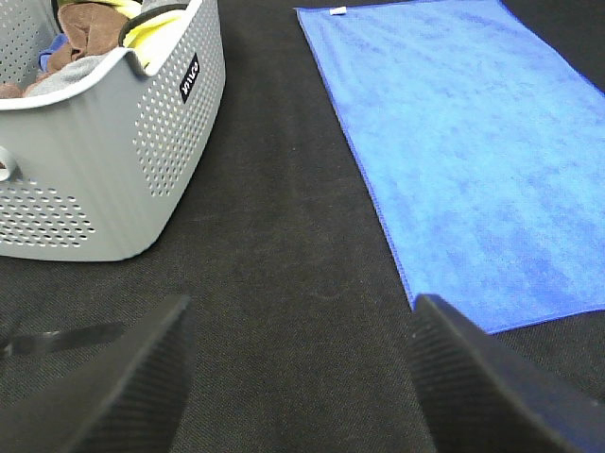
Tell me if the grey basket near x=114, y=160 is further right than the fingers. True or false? False.
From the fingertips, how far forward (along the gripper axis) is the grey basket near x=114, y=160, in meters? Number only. 0.238
